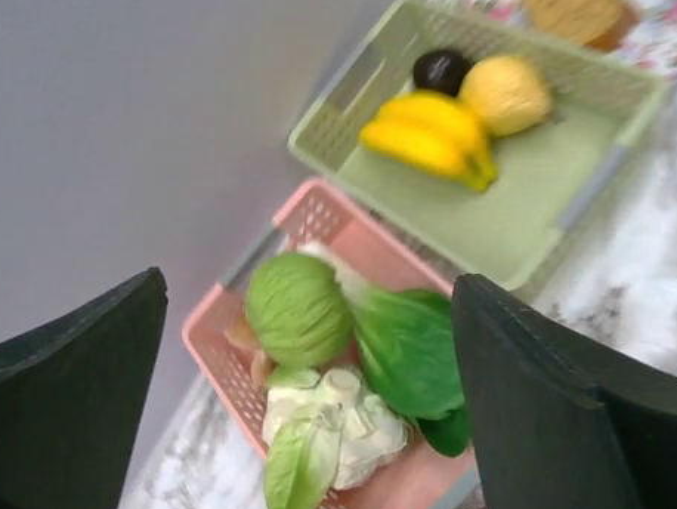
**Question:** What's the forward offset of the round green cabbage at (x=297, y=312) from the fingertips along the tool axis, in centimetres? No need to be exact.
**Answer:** 16 centimetres.

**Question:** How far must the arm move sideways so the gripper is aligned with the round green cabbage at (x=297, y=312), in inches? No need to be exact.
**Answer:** 1 inch left.

